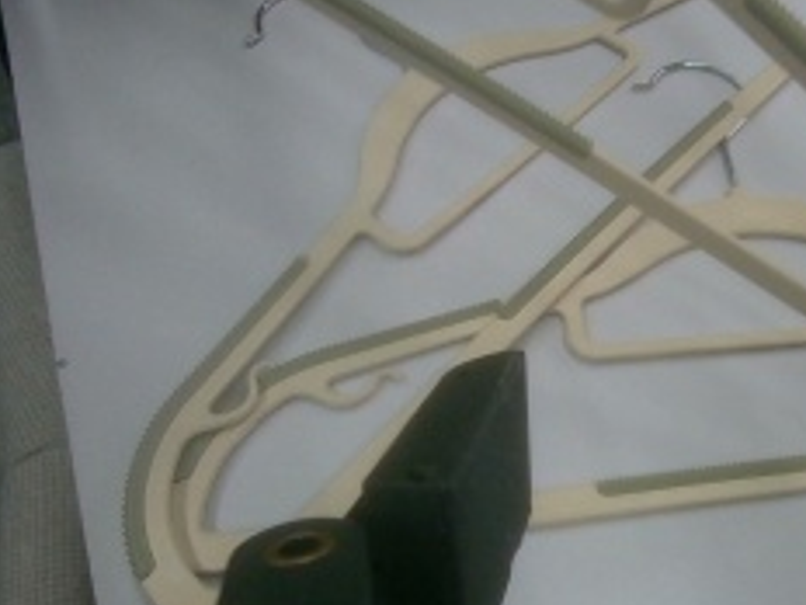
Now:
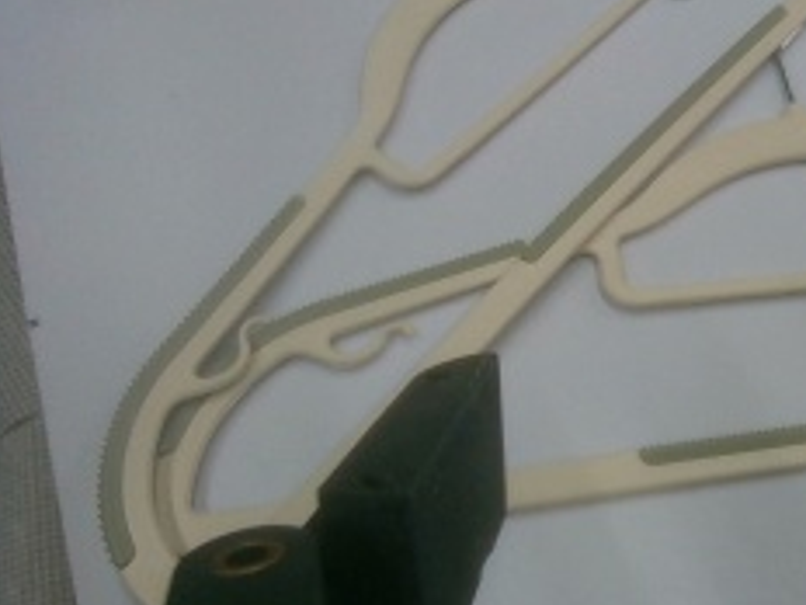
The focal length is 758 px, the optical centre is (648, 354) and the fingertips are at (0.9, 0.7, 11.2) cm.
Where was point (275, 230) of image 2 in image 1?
[282, 286]
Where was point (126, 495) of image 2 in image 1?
[148, 514]
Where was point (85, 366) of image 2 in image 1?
[106, 403]
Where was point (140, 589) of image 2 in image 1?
[160, 598]
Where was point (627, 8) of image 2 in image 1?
[594, 99]
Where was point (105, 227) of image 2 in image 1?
[128, 279]
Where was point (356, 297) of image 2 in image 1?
[352, 346]
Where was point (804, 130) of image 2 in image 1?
[746, 209]
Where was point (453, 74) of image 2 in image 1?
[441, 153]
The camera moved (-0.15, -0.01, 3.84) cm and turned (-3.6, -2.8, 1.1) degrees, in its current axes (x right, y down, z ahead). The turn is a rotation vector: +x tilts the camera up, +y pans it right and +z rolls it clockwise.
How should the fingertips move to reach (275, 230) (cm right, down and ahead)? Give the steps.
In image 1: (282, 286)
Lens distortion: small
Without the rotation = (282, 286) rotated by (3.6, 2.8, -1.1) degrees = (323, 246)
Disparity in x = 323 − 275 = 48 px
Pixels from centre = 323 − 648 = -325 px
Depth = (focal length × move right − pixels from centre × move ahead) ÷ disparity = (758 × (-0.15) − (-325) × 3.84) ÷ 48 = (-113.7 − (-1248)) ÷ 48 = 1134.3 ÷ 48 = 23.6 cm
Right of the camera = (x − centre x) × depth ÷ focal length = (275 − 648) × 23.6 ÷ 758 = -11.6 cm
Down from the camera = (y − centre y) × depth ÷ focal length = (230 − 354) × 23.6 ÷ 758 = -3.9 cm
Offset = (right, down, depth) − fingertips = (-11.6, -3.9, 23.6) − (0.9, 0.7, 11.2) = (-12.5, -4.6, 12.4) cm
Between the fingers? no
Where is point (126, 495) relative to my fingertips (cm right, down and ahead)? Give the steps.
In image 1: (148, 514)
Lens distortion: small
Without the rotation = (148, 514) rotated by (3.6, 2.8, -1.1) degrees = (207, 470)
Disparity in x = 207 − 126 = 81 px
Pixels from centre = 207 − 648 = -441 px
Depth = (focal length × move right − pixels from centre × move ahead) ÷ disparity = (758 × (-0.15) − (-441) × 3.84) ÷ 81 = (-113.7 − (-1693.44)) ÷ 81 = 1579.74 ÷ 81 = 19.5 cm
Right of the camera ≈ -13.6 cm
Down from the camera ≈ 3.7 cm
Offset = (right, down, depth) − fingertips = (-13.6, 3.7, 19.5) − (0.9, 0.7, 11.2) = (-14.5, 3.0, 8.3) cm
Between the fingers? no
